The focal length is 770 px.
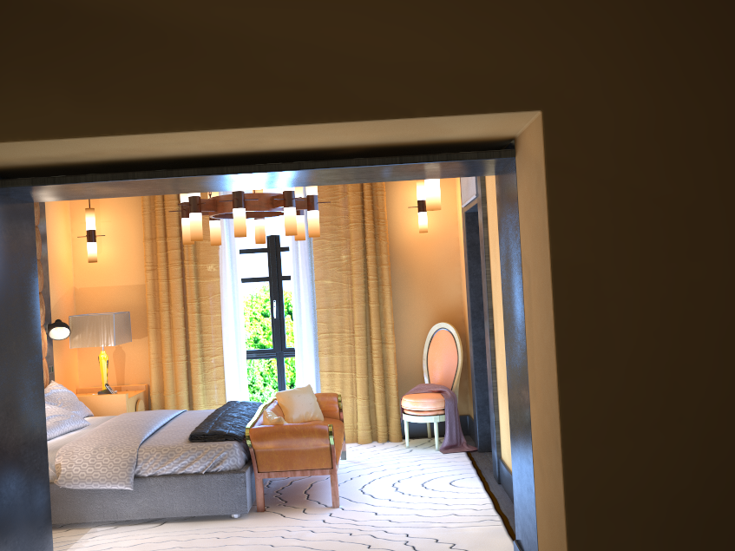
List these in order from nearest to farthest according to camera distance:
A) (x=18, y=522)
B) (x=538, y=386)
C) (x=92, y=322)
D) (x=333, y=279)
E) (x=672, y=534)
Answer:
(x=672, y=534), (x=538, y=386), (x=18, y=522), (x=92, y=322), (x=333, y=279)

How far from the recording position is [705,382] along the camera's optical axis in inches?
114

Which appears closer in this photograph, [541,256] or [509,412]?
[541,256]

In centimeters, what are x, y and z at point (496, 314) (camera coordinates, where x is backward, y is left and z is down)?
(-567, -95, 29)

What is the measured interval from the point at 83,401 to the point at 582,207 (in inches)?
218

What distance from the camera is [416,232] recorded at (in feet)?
25.3

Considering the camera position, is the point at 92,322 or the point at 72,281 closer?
the point at 92,322

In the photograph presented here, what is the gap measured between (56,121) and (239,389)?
502cm

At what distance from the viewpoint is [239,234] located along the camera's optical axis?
5318mm

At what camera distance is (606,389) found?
291cm

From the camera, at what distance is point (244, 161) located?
370 cm

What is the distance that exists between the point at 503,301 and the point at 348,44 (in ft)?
5.48

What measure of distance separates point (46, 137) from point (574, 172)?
2.02 meters

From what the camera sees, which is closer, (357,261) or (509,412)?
(509,412)

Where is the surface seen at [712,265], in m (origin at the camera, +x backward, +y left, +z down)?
(-2.91, -1.30, -0.04)

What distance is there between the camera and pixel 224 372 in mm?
7591

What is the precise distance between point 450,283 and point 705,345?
4835 millimetres

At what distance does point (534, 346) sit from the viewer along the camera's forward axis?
3.30 meters

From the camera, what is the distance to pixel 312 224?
19.0 ft

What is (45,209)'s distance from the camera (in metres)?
7.17

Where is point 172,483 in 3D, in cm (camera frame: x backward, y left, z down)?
(-525, 134, 143)

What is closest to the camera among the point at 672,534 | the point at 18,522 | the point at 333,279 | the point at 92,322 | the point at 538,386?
the point at 672,534

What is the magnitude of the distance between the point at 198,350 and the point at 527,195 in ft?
16.3
